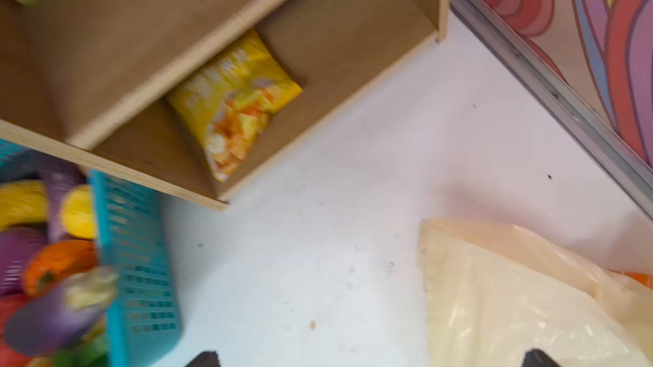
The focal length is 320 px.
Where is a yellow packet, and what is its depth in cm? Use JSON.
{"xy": [226, 102], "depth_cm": 34.2}
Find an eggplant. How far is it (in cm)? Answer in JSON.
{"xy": [51, 323], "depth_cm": 22.7}
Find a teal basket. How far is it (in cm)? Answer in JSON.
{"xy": [142, 317], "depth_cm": 27.9}
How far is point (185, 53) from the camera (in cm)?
20.3
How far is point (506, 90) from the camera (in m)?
0.340
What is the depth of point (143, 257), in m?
0.312
